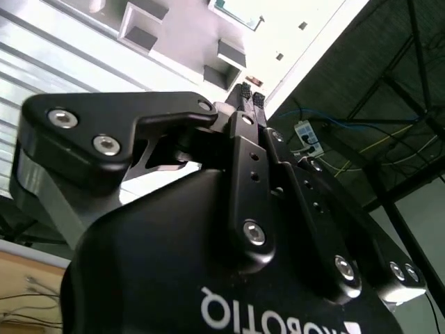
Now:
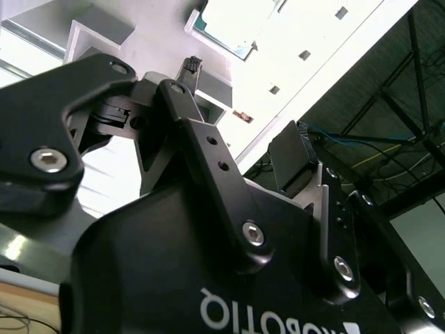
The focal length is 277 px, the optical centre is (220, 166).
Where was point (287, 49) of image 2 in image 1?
[288, 20]
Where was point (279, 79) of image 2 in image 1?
[283, 47]
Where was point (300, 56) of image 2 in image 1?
[299, 26]
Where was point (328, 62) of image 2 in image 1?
[322, 30]
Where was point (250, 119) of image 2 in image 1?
[260, 83]
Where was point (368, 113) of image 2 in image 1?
[373, 97]
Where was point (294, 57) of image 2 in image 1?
[294, 27]
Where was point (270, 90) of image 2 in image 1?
[276, 57]
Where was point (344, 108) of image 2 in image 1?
[349, 93]
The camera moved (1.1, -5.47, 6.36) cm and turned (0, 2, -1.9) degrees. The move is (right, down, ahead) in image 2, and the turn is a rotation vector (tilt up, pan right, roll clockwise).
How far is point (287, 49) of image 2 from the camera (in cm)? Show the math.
In image 1: (288, 20)
Lens distortion: small
With the camera's turn undone = (288, 20) rotated by (0, -2, 1.9) degrees = (283, 23)
Disparity in y = 23 − 49 = -26 px
Pixels from centre = 23 − 166 = -143 px
Depth = (focal length × move down − pixels from centre × move ahead) / disparity = (277 × (-5.47) − (-143) × 6.36) / (-26) = (-1515.19 − (-909.48)) / (-26) = -605.71 / (-26) = 23.3 cm
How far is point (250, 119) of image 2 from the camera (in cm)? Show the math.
In image 1: (260, 83)
Lens distortion: small
With the camera's turn undone = (260, 83) rotated by (0, -2, 1.9) degrees = (253, 85)
Disparity in y = 85 − 119 = -34 px
Pixels from centre = 85 − 166 = -81 px
Depth = (focal length × move down − pixels from centre × move ahead) / disparity = (277 × (-5.47) − (-81) × 6.36) / (-34) = (-1515.19 − (-515.16)) / (-34) = -1000.03 / (-34) = 29.4 cm
